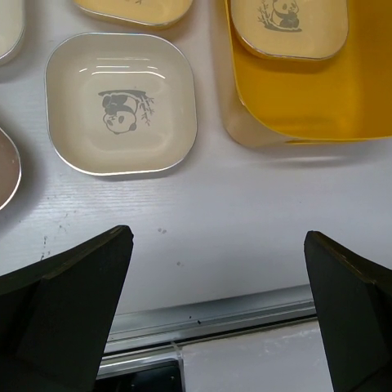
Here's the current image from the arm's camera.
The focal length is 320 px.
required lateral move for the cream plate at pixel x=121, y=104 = Left.
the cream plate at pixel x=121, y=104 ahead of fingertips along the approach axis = 0.220 meters.
